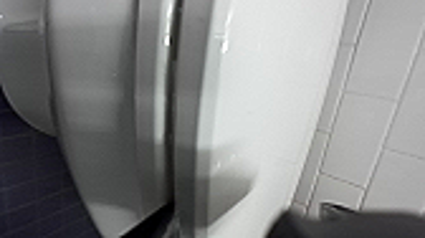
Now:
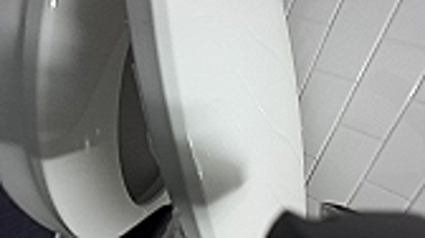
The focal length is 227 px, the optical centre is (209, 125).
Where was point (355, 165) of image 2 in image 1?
out of view
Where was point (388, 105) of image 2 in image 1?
out of view
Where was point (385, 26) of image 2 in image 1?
out of view
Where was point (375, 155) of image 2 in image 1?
out of view
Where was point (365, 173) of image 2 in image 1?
out of view
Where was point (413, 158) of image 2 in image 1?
out of view
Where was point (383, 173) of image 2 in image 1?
out of view
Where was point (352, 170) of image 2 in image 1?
out of view
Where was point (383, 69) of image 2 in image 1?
out of view
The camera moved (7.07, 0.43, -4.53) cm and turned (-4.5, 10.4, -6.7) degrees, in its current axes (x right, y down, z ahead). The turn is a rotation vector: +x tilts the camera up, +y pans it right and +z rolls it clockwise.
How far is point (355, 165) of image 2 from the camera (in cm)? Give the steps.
In image 1: out of view, so can't triangulate
Depth by eye ≈ 43.9 cm
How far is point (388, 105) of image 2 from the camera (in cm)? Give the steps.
In image 1: out of view, so can't triangulate
Depth by eye ≈ 41.1 cm
